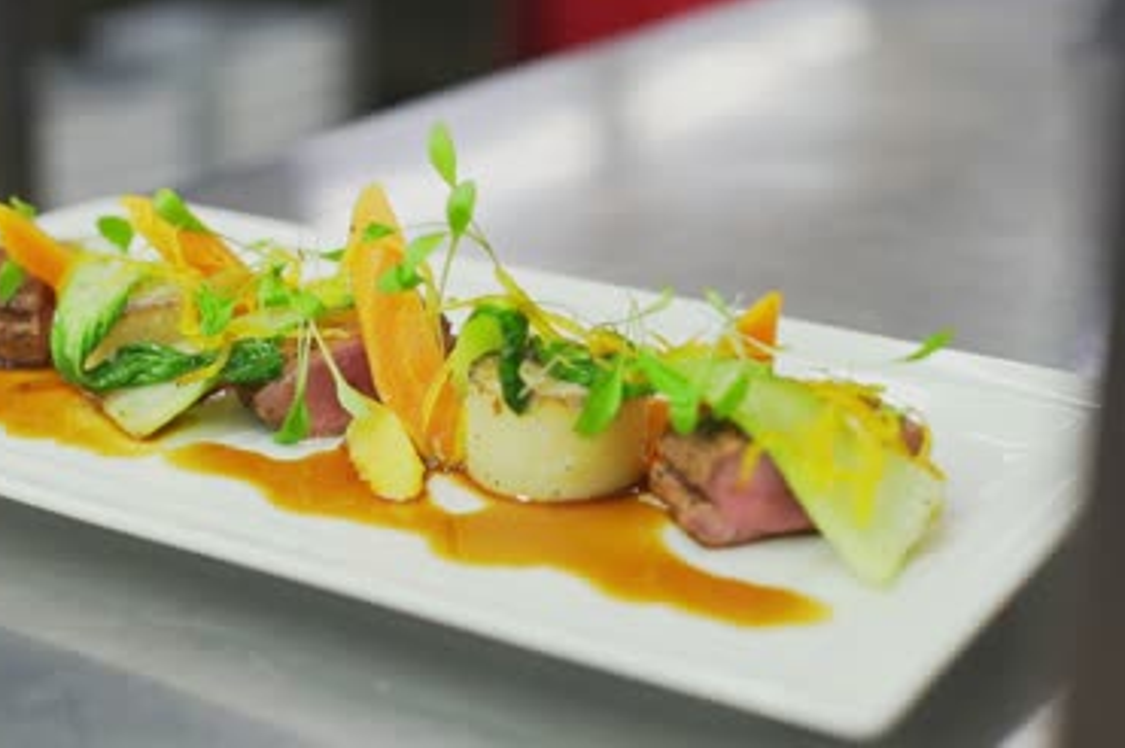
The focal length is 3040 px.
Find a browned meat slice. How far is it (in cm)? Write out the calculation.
Position in the image: (722, 491)
Edges: (658, 457), (807, 530)
Size in pixels = sqrt((807 - 658)^2 + (530 - 457)^2) = 166 px
Real size ≈ 3.4 cm
Depth = focal length * real size / size in pixels = 3040 * 3.4 / 166 = 62.3 cm
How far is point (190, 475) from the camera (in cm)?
65.7
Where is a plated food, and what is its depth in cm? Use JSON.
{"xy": [430, 375], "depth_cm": 67.8}
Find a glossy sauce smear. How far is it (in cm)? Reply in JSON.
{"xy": [342, 494], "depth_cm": 64.7}
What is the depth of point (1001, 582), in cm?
59.0
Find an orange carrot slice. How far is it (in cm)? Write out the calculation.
Position in the image: (399, 335)
Edges: (360, 196), (442, 463)
Size in pixels = sqrt((442 - 360)^2 + (463 - 196)^2) = 279 px
Real size ≈ 6.2 cm
Depth = focal length * real size / size in pixels = 3040 * 6.2 / 279 = 67.6 cm
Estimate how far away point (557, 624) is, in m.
0.58
